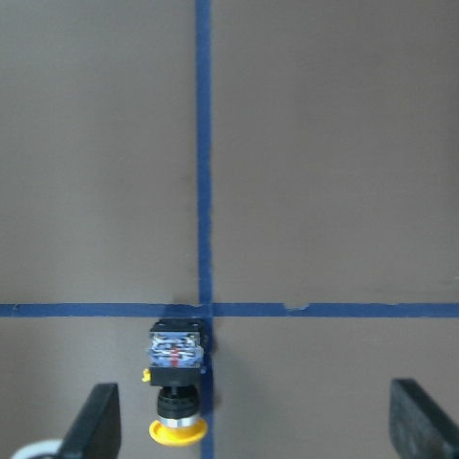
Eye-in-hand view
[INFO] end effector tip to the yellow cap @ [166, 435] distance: 202 mm.
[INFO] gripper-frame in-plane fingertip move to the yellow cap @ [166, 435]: Left by 52 mm, down by 112 mm.
